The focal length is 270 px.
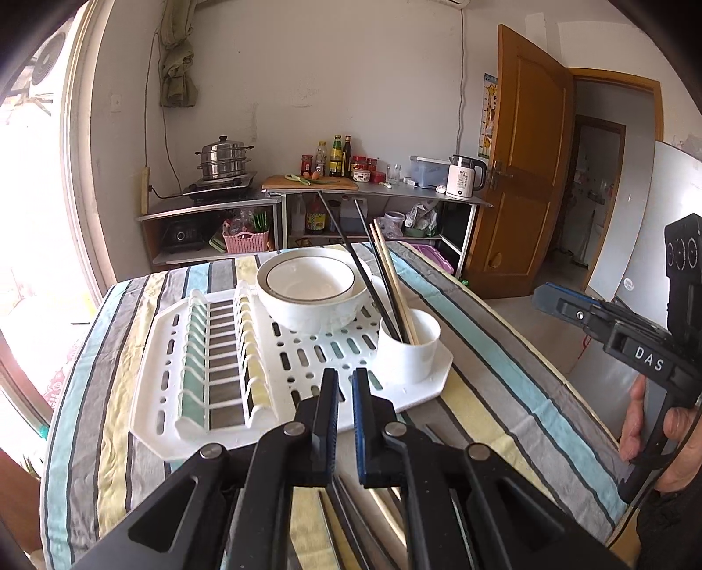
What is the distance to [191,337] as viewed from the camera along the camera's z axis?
29.5 cm

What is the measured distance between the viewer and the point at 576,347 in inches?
53.27

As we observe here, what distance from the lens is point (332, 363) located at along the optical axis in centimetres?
31.2

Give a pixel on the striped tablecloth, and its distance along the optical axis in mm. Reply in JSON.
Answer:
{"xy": [505, 351], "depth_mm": 350}

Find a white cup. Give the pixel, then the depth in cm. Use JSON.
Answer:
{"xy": [408, 347], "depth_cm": 25.5}

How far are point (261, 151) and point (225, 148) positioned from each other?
12.97 inches

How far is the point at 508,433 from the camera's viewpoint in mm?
239

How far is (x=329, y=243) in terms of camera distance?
1.556m

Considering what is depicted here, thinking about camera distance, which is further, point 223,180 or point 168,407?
point 223,180

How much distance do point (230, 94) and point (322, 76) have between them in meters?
0.524

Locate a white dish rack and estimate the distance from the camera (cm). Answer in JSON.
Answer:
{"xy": [220, 351], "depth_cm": 31.2}

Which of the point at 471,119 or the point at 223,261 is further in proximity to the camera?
the point at 471,119

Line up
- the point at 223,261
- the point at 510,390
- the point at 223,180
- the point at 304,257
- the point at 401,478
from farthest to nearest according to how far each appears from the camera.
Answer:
the point at 223,180 → the point at 223,261 → the point at 304,257 → the point at 510,390 → the point at 401,478

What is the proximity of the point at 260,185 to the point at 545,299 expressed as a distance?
4.553 feet

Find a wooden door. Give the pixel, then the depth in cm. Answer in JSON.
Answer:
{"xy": [522, 167], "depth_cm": 121.6}

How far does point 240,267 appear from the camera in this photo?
498mm

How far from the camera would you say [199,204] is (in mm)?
992

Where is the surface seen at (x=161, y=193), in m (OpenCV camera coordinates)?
(-1.010, -0.611, 1.108)

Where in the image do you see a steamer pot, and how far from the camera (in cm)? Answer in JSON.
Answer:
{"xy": [224, 158], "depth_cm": 100.5}

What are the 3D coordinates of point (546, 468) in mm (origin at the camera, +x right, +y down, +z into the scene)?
(219, 179, 195)

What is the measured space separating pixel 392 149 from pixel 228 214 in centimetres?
102.3

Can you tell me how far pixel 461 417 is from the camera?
26.2cm

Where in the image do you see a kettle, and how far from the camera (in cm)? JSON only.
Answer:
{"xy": [465, 176], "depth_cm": 114.6}
